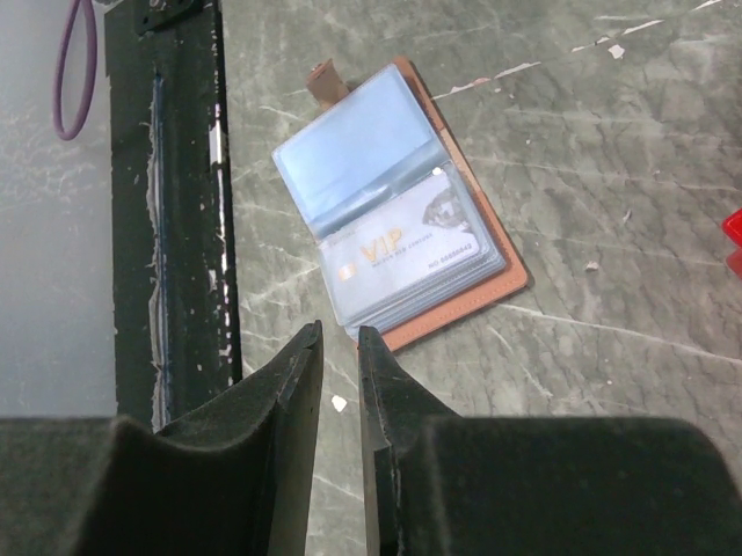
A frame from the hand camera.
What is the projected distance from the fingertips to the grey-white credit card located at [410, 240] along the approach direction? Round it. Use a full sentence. The remaining forward travel before the fingers are even with the grey-white credit card located at [410, 240] is 4 in.
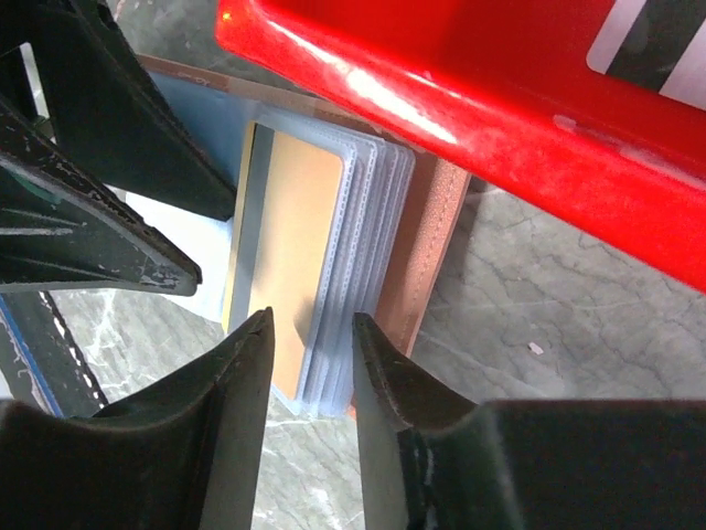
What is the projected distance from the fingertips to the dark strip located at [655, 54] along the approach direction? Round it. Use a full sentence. The remaining forward travel before the fingers are even with the dark strip located at [655, 54] is 1 in.
